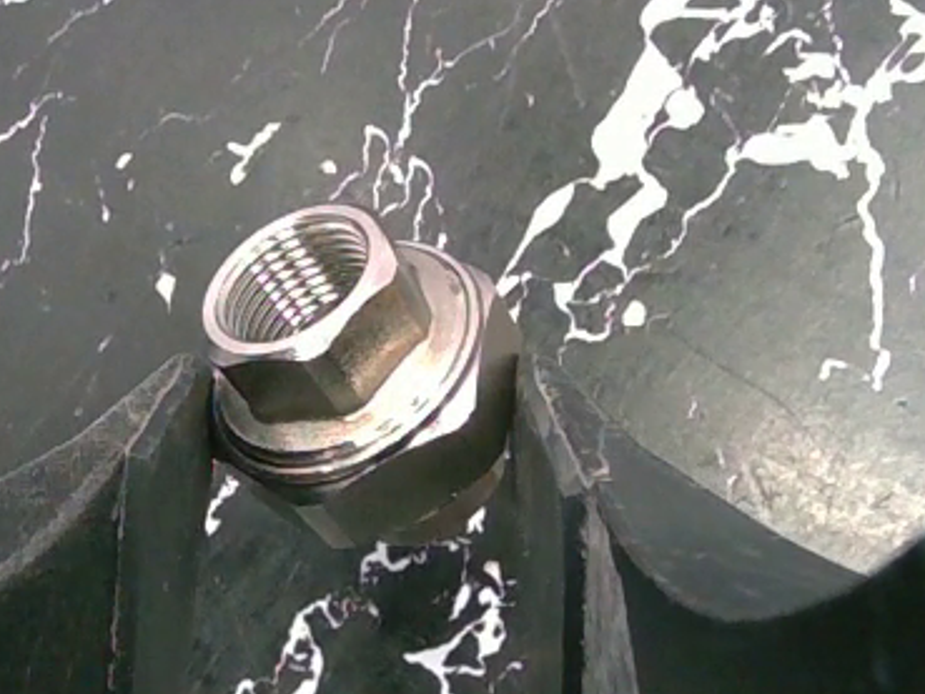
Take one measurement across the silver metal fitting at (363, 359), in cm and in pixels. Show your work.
Real size ≈ 4.2 cm
Edge pixels: (353, 209), (377, 538)
Size in the image = √((377 − 353)² + (538 − 209)²) = 330 px
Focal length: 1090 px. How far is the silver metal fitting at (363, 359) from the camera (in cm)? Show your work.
Depth = focal length × real size / size in the image = 1090 × 4.2 / 330 = 13.9 cm
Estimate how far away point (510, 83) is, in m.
0.226
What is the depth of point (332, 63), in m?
0.240
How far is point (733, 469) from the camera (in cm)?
18.6
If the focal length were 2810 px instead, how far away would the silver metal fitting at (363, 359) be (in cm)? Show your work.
Depth = focal length × real size / size in the image = 2810 × 4.2 / 330 = 35.8 cm
